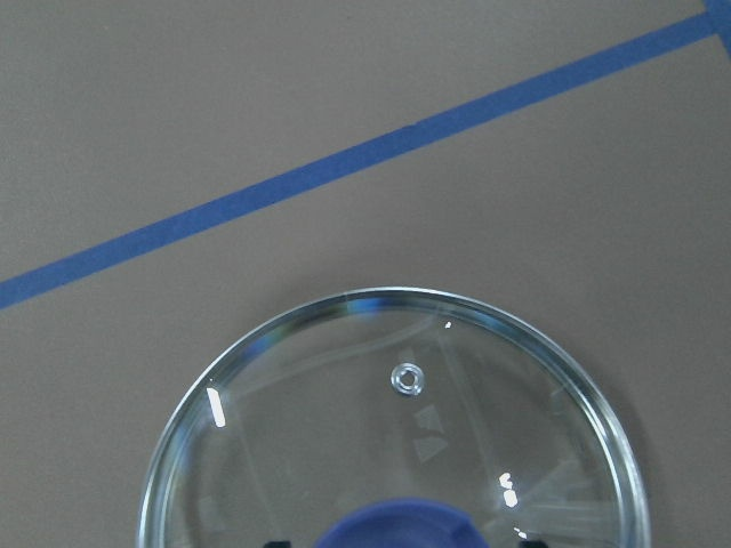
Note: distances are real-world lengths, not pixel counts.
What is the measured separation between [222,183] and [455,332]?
0.358ft

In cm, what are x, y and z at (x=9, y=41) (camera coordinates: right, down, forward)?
(-14.8, -9.7, 21.8)

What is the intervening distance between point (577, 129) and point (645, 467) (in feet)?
0.436

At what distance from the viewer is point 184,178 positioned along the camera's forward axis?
0.696ft

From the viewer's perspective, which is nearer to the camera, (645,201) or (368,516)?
(368,516)

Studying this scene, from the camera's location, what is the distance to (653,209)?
0.208m

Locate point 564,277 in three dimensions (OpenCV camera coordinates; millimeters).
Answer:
(77, 1, 206)

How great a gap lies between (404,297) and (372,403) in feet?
0.137

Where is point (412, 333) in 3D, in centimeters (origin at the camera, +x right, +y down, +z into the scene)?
(1.8, 2.2, 20.2)

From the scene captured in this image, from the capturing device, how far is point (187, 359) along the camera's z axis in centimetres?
20.6

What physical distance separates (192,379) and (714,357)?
0.659ft

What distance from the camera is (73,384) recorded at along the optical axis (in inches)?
8.10

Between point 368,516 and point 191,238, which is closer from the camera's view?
point 368,516

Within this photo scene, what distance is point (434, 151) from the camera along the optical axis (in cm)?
21.1

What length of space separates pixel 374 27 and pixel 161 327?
147 mm

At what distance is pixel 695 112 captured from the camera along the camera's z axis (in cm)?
21.1

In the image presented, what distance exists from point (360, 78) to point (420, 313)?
9.8 centimetres

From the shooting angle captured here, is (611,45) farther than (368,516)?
Yes

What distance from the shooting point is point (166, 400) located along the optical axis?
20.5cm

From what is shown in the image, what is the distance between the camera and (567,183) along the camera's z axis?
0.209m

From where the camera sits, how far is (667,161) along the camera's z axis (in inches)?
8.24
